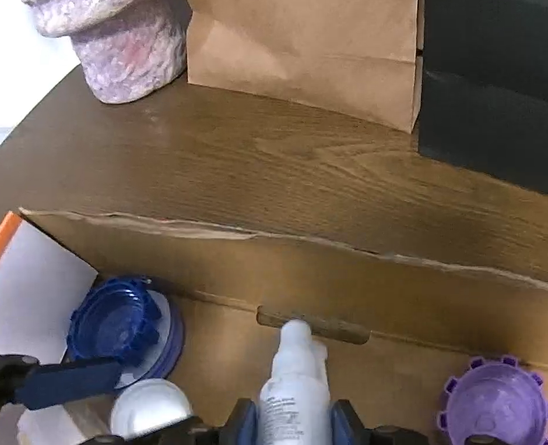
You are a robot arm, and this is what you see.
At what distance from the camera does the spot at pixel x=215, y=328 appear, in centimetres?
21.9 centimetres
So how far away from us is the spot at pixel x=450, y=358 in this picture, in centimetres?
18.3 centimetres
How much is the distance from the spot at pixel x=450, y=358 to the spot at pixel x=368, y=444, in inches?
4.3 inches
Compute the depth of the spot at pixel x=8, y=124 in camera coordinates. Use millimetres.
796 millimetres
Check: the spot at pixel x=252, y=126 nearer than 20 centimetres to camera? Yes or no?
No
